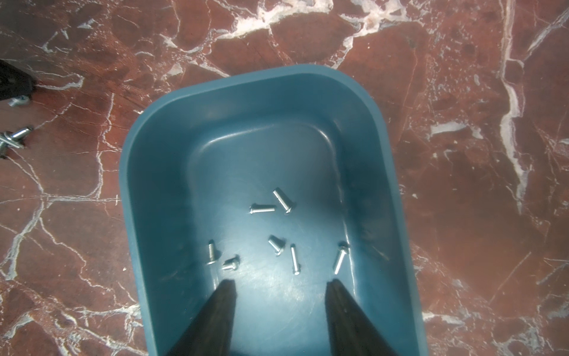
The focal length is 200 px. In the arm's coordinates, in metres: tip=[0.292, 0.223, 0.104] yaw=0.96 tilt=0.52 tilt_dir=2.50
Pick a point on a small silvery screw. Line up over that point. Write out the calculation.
Small silvery screw: pixel (293, 246)
Spot straight below the gripper: (279, 240)
Gap right in the image ~ 0.013 m
Gap up in the image ~ -0.006 m
Image right, in the arm's axes = (cos(yaw), sin(yaw)) = (cos(0.96), sin(0.96)) = (0.574, 0.819)
Image up, in the arm's axes = (-sin(yaw), cos(yaw)) = (-0.819, 0.574)
Move = gap right * image right + gap up * image up = 0.013 * (0.574, 0.819) + (-0.006) * (-0.819, 0.574) = (0.012, 0.007) m
New position = tip + move = (0.292, 0.223) + (0.012, 0.007) = (0.304, 0.230) m
Length of the move = sqrt(0.012**2 + 0.007**2) = 0.014 m
Lined up before moving (within 0.02 m)? 0.014 < 0.02, so yes
